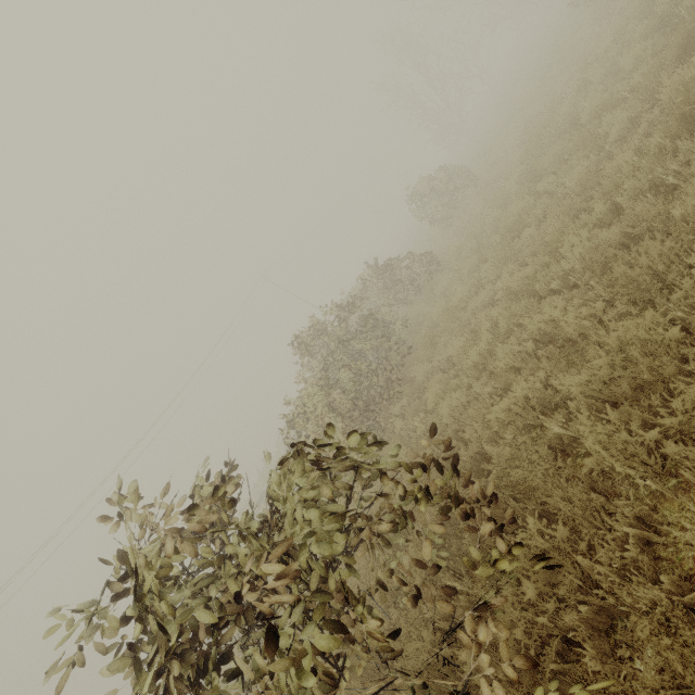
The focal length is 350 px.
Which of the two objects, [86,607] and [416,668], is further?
[416,668]

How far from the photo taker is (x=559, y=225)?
19.9ft

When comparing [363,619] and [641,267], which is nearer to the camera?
[363,619]

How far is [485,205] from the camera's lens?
1262 cm

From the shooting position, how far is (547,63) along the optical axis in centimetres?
1599

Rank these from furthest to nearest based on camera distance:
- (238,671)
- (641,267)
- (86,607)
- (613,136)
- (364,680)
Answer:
(613,136)
(364,680)
(641,267)
(86,607)
(238,671)

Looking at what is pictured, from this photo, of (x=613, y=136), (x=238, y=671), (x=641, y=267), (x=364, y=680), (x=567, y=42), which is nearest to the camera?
(x=238, y=671)

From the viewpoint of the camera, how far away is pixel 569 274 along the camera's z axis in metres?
5.52

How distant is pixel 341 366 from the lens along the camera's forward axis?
10.2 meters

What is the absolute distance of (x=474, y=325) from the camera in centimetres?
765

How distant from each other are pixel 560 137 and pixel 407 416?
809 centimetres

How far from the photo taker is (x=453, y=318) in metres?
8.52

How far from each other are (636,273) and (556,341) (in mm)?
1494

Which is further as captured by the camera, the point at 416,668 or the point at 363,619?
the point at 416,668

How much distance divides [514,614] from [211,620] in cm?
226

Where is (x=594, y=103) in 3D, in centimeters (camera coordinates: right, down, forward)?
(522, -515, 734)

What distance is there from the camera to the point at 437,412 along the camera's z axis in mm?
6926

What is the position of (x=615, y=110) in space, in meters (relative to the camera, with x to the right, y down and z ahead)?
(5.13, -4.55, 6.66)

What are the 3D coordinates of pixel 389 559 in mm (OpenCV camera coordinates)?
(571, 2900, 4746)

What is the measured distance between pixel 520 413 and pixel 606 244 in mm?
2524

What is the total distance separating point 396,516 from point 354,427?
5.51 metres

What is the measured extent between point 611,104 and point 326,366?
9111mm
